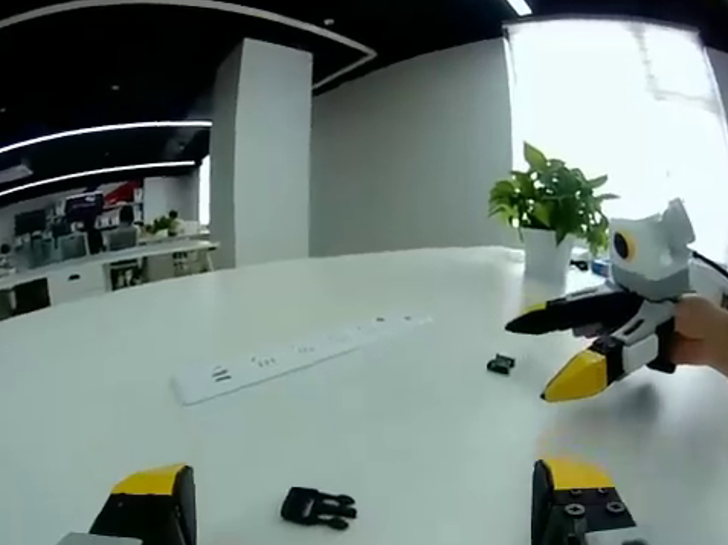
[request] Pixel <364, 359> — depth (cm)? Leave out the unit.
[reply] 27.9
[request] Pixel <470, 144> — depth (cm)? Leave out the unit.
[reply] 235.7
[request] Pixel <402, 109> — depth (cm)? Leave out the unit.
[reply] 276.9
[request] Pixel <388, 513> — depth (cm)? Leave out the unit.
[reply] 11.5
